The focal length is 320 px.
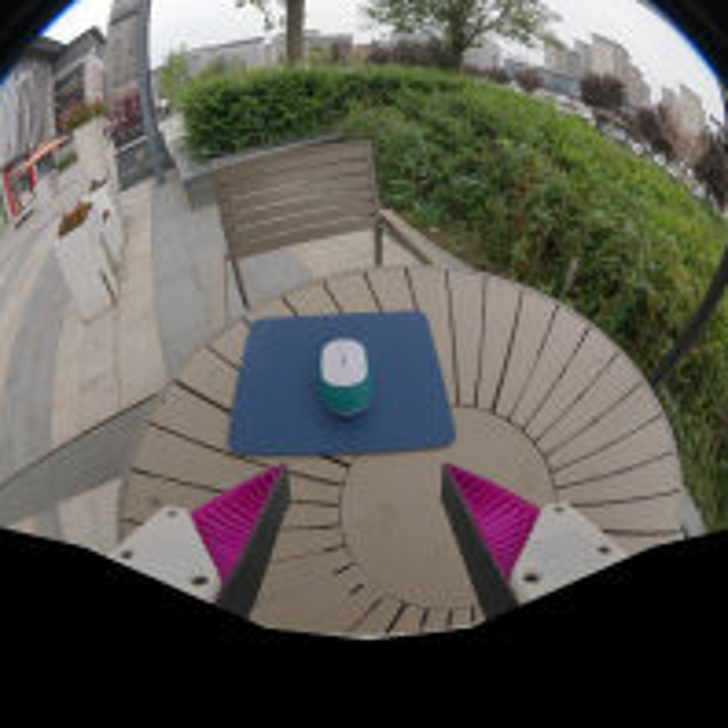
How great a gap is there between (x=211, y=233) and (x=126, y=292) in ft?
2.451

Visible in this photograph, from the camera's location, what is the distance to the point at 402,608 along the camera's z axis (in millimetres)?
241

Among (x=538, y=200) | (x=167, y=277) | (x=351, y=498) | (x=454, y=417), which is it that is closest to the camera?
(x=351, y=498)

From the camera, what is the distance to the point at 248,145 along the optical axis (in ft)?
7.786

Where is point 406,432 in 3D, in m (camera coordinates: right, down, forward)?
(0.047, 0.076, 0.350)

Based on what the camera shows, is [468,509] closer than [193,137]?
Yes

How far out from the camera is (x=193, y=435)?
1.119 feet

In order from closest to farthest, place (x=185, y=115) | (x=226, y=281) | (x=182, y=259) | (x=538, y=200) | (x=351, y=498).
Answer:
(x=351, y=498), (x=226, y=281), (x=538, y=200), (x=182, y=259), (x=185, y=115)

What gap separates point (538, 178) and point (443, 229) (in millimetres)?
767

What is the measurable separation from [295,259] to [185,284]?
2.248 feet

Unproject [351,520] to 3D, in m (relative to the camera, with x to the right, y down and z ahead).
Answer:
(-0.013, 0.155, 0.293)

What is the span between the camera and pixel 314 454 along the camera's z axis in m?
0.336

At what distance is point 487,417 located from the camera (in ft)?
1.191

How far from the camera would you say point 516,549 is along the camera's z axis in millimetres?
80

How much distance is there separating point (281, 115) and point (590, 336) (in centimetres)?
318.4

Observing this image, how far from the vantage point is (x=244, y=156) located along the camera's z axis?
2.257 m

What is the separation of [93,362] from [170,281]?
70.7 centimetres

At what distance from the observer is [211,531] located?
0.092 metres

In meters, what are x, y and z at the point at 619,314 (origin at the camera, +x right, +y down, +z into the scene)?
(1.196, -0.214, 1.133)

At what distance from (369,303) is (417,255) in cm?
39.5

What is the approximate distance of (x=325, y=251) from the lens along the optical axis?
1831 mm

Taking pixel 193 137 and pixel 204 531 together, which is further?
pixel 193 137

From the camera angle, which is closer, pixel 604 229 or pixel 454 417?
pixel 454 417
